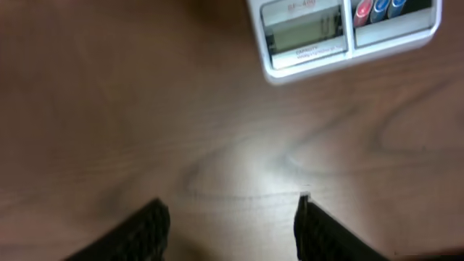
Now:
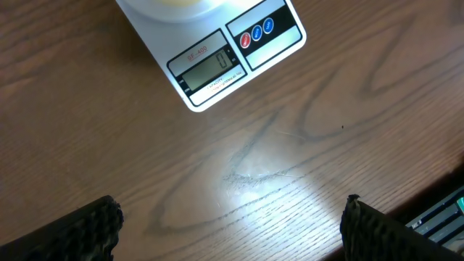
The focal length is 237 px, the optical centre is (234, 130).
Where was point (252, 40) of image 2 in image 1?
[373, 10]
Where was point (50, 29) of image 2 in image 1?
out of view
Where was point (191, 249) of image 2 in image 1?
[210, 218]
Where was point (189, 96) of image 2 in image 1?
[271, 55]
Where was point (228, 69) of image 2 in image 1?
[329, 37]
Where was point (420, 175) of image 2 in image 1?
out of view
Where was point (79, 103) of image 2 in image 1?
[141, 22]
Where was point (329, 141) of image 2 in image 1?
[402, 158]
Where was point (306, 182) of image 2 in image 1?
[356, 193]
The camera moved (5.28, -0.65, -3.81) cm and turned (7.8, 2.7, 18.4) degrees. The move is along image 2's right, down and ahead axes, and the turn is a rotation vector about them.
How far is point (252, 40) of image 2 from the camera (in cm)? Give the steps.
Match in image 1: (373, 10)
Lens distortion: small
Corrected for the turn = (373, 10) rotated by (-7.8, -2.7, -18.4) degrees = (314, 18)
Shift in x = 314 - 252 = 62 px
Pixels from centre = 314 - 234 = 80 px
Depth = (focal length · move right - pixels from centre · move ahead) / shift = (237 · 5.28 - 80 · (-3.81)) / 62 = (1251.36 - (-304.8)) / 62 = 1556.16 / 62 = 25.1 cm
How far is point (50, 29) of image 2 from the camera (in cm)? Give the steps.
Match in image 1: out of view, so can't triangulate
Depth by eye ≈ 24.7 cm
